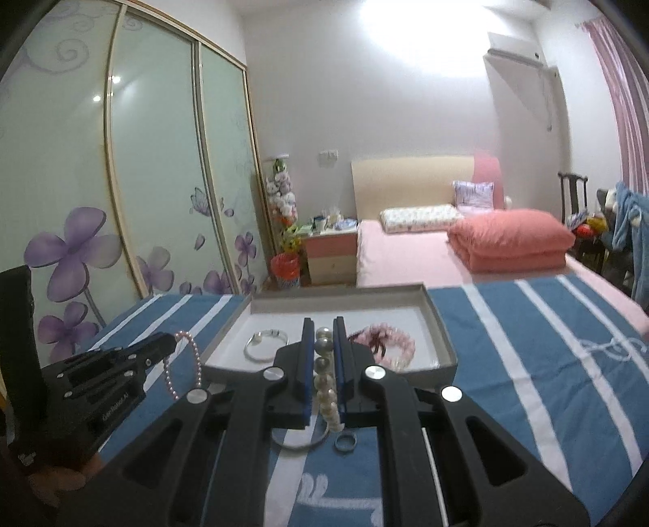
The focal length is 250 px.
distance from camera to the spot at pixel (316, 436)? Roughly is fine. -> The depth is 0.2 meters.
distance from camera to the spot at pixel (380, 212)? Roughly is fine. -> The depth is 2.1 meters.
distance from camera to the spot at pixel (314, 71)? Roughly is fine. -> The depth is 1.8 meters.
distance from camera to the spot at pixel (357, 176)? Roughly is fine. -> The depth is 2.1 meters.
